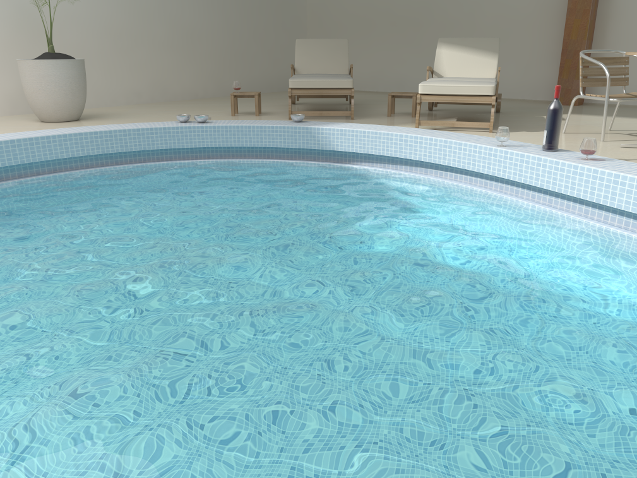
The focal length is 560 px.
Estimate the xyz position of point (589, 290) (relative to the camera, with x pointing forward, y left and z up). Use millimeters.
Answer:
(2476, -1199, -226)

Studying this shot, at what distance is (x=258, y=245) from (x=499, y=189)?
2.06m

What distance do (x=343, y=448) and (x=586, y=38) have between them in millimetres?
7409

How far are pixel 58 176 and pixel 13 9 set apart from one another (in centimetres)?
304

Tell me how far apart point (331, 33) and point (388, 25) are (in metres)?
1.21

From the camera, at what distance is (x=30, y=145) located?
4548 millimetres

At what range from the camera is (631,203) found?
3.15m

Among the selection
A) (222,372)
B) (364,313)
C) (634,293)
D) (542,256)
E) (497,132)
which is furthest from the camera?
(497,132)

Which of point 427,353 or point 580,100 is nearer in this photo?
point 427,353

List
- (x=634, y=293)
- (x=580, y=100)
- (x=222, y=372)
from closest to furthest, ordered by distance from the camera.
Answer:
(x=222, y=372)
(x=634, y=293)
(x=580, y=100)

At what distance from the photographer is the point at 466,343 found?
2.04m

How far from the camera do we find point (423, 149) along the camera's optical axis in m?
4.55

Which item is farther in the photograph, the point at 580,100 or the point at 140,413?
the point at 580,100

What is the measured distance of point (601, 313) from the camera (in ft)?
7.41

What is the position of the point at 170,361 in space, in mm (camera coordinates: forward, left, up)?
(1925, 510, -421)

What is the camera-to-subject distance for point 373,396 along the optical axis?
173 cm

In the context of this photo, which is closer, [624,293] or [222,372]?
[222,372]

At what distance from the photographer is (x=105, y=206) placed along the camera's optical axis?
3.81 m

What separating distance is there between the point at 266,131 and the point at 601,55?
5047mm

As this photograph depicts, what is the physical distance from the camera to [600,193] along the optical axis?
131 inches

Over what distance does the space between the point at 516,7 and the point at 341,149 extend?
4.68m

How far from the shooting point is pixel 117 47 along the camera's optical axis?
752 centimetres

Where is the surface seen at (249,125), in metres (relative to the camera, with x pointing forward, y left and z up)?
(5.21, 0.65, 1.06)
